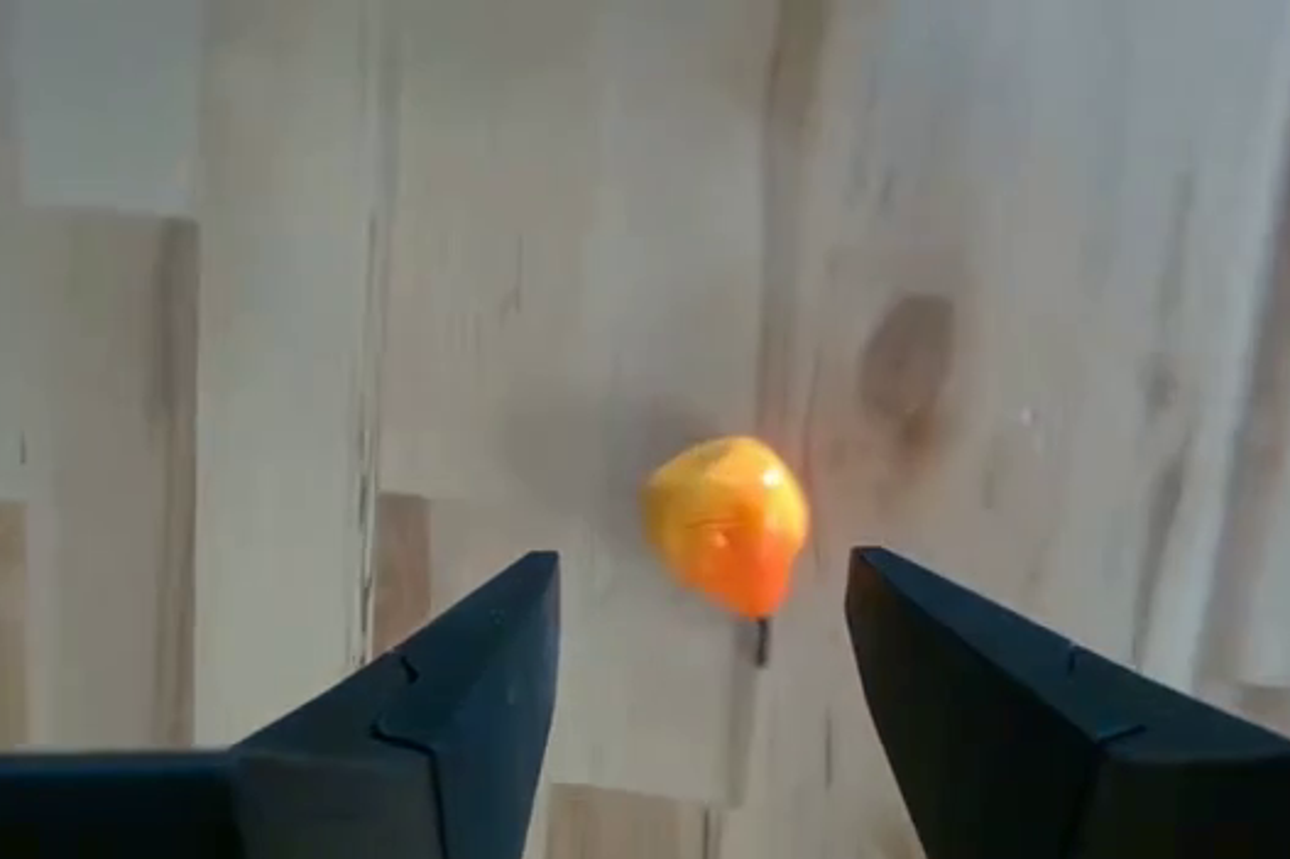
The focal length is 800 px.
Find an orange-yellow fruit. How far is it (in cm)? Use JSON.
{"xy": [728, 515], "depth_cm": 15.0}
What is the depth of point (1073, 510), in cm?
16.2
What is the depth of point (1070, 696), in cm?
6.5
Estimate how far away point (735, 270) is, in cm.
16.4
